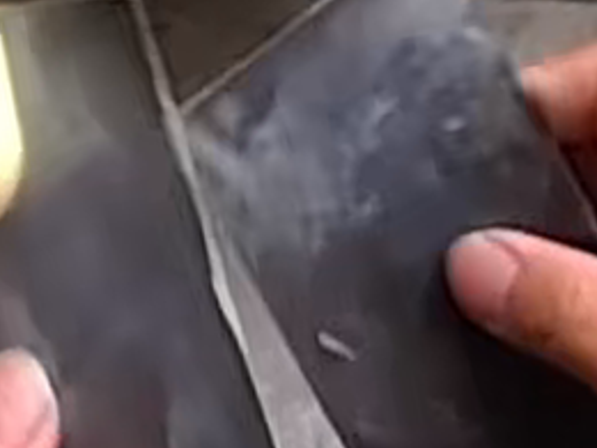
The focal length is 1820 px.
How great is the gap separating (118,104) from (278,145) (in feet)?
0.290

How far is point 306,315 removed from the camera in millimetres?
418

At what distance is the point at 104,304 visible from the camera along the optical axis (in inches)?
13.01

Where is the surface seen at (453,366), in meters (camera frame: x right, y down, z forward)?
(0.035, 0.032, 0.419)

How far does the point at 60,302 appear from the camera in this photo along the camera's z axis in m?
0.333

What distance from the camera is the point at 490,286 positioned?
0.397 metres

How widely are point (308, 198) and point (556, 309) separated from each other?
0.060 meters

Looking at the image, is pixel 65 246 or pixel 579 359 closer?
pixel 65 246

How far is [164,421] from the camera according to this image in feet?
1.097

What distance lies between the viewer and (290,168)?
407 millimetres

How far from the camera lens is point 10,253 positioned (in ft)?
1.094

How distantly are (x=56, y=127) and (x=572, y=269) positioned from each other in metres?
0.121

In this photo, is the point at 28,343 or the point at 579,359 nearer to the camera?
the point at 28,343

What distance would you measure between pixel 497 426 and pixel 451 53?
8.8 centimetres

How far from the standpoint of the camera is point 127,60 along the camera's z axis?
32.0 centimetres

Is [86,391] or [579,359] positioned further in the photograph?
[579,359]

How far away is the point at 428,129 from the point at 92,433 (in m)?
0.110

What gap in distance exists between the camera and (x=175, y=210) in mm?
325

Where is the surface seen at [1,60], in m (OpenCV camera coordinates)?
(-0.053, -0.029, 0.325)

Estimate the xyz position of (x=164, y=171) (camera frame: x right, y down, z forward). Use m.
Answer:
(-0.024, -0.009, 0.324)
